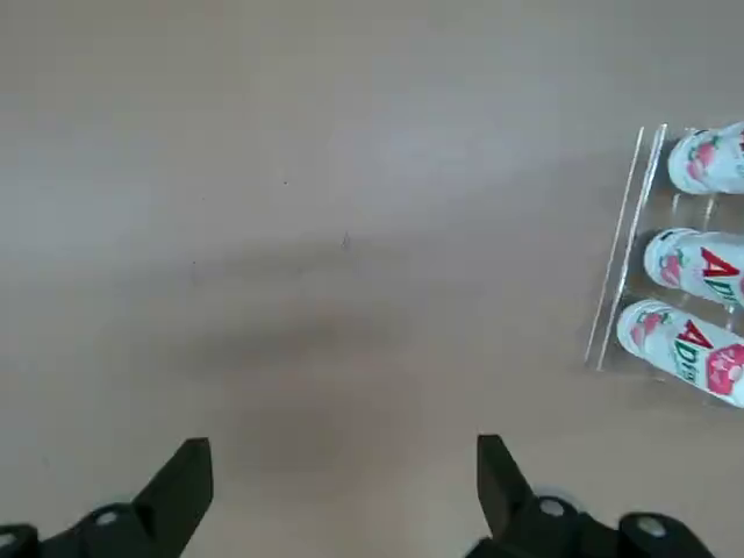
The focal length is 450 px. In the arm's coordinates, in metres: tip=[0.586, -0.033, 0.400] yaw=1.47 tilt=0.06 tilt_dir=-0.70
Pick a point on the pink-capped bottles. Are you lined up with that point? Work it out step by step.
Pink-capped bottles: pixel (706, 265)
Going straight down, the gripper lands at: (379, 272)
Error right in the picture ≈ 0.307 m
Error up in the picture ≈ 0.023 m
Picture right, in the arm's axes = (cos(yaw), sin(yaw)) = (cos(1.47), sin(1.47)) = (0.101, 0.995)
Picture up, in the arm's axes = (-sin(yaw), cos(yaw)) = (-0.995, 0.101)
Move = error right · picture right + error up · picture up = 0.307 · (0.101, 0.995) + 0.023 · (-0.995, 0.101) = (0.008, 0.308) m
Goal = tip + move = (0.586, -0.033) + (0.008, 0.308) = (0.594, 0.275) m
Length of the move = √(0.008² + 0.308²) = 0.308 m
Lined up (within 0.02 m)? 0.308 ≥ 0.02, so no
